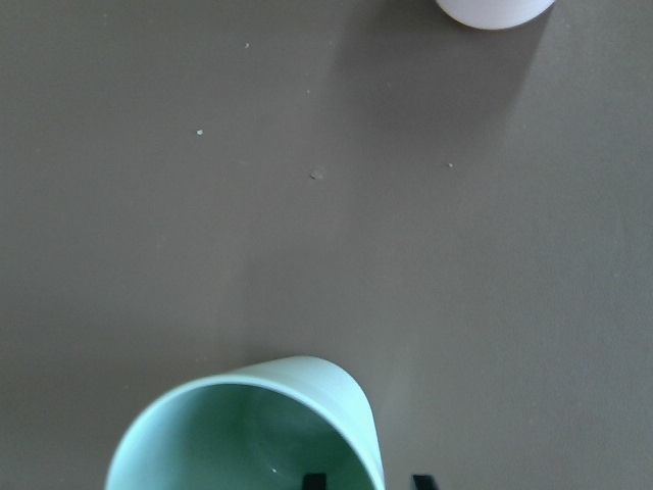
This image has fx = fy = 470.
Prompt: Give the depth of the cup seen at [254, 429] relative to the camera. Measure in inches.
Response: 8.0

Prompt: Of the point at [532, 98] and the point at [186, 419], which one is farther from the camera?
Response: point at [532, 98]

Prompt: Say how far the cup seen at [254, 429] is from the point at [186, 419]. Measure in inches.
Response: 2.2

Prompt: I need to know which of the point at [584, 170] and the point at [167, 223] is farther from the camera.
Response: point at [167, 223]

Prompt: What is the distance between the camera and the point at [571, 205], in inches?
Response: 7.4

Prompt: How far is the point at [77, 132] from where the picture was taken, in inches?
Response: 9.0

